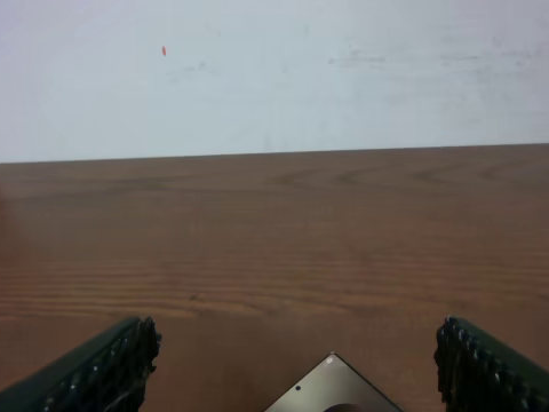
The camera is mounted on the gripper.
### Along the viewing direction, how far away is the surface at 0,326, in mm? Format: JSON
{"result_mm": 331}

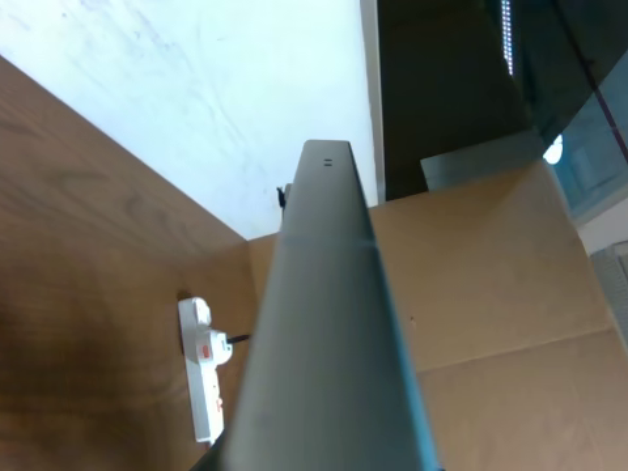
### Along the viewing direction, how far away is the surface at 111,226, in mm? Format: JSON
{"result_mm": 526}

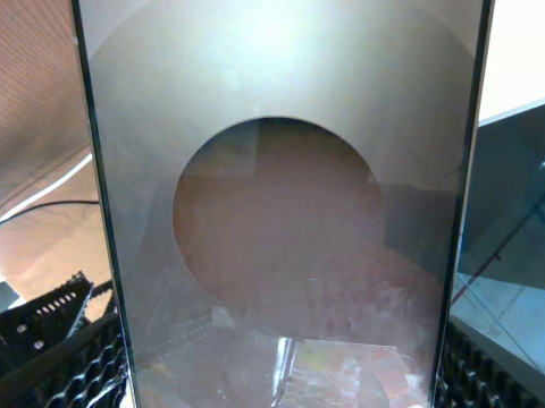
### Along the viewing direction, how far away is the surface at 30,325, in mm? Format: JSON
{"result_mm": 341}

